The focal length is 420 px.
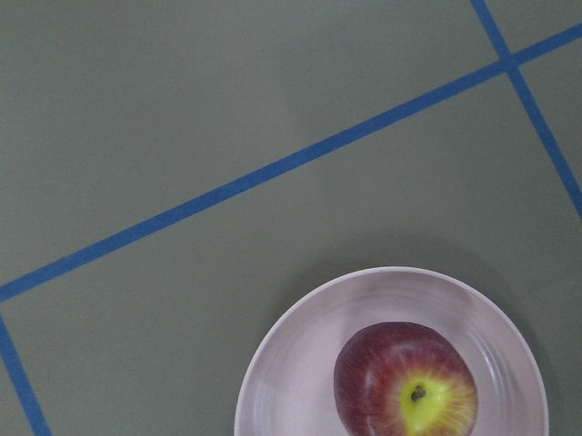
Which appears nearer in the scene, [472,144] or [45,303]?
[45,303]

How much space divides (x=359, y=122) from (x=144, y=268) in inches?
7.20

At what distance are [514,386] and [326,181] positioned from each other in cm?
18.7

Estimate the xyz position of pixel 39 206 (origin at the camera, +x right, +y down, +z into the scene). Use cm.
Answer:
(-17.0, -0.9, 28.6)

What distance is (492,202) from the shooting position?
0.307m

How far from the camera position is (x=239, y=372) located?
0.286m

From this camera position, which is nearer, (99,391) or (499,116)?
(99,391)

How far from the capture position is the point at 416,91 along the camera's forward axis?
31.0 cm

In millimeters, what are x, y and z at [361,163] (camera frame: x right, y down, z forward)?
(51, -41, 303)

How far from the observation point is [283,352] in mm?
274

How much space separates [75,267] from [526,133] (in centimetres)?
33.6

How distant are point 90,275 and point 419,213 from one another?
0.761 feet

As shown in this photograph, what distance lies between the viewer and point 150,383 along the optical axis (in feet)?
0.922

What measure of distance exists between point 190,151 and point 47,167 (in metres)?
0.097

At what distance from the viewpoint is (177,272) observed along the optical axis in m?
0.288

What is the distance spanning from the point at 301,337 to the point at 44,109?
0.236 m

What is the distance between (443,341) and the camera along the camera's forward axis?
23.8 centimetres

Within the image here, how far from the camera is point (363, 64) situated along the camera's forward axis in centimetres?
30.9

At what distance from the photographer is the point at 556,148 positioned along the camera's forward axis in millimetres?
313

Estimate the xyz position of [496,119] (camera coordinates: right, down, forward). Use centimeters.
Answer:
(15.2, -7.4, 31.2)

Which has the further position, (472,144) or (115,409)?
(472,144)
